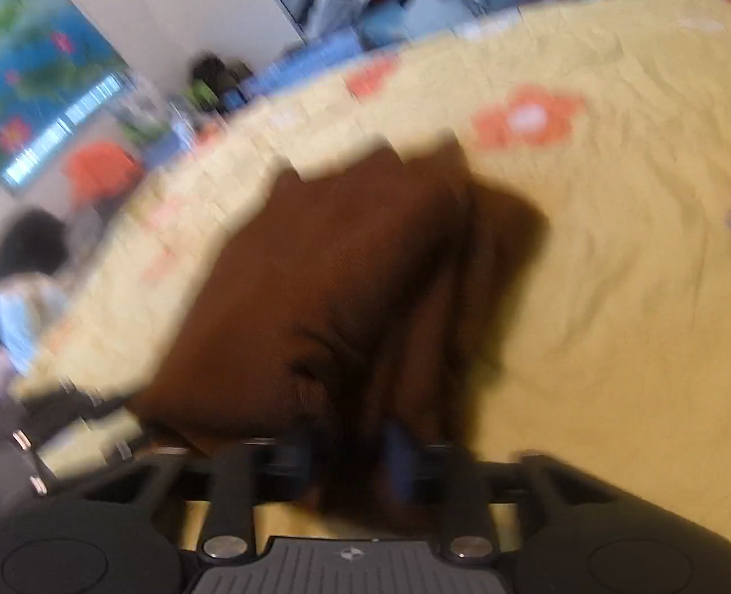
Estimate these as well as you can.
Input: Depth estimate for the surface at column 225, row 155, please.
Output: 0.666 metres
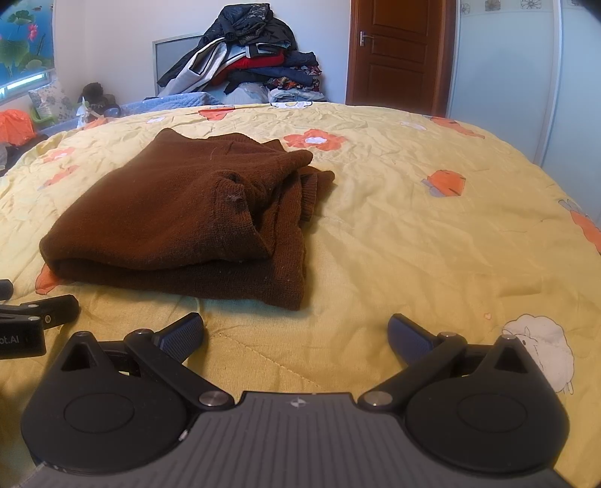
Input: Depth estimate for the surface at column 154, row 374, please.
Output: 0.065 metres
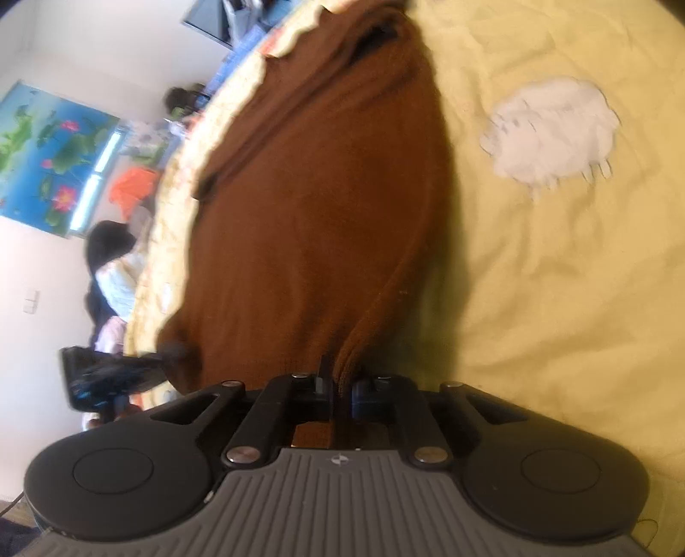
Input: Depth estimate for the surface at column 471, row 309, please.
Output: 0.123 metres
